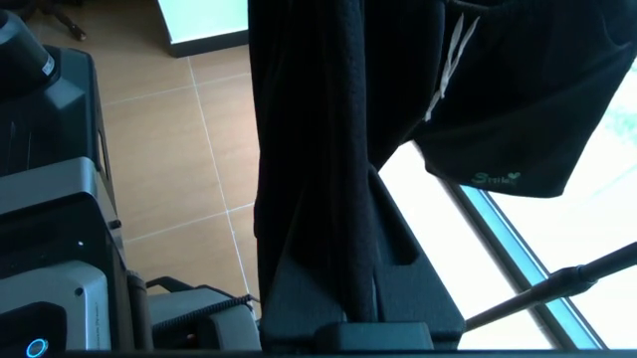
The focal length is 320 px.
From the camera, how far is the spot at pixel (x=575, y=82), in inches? 16.6 in, roughly.
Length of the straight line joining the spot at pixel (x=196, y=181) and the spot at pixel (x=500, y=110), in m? Estimated: 1.141 m.
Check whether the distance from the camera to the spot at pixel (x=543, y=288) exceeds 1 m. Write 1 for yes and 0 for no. 0
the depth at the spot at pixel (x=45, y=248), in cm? 32.2 cm, roughly.
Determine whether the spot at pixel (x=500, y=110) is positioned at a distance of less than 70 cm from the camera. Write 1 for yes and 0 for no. 1
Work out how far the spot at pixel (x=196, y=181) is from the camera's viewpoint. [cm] The spot at pixel (x=196, y=181) sits about 132.0 cm away.
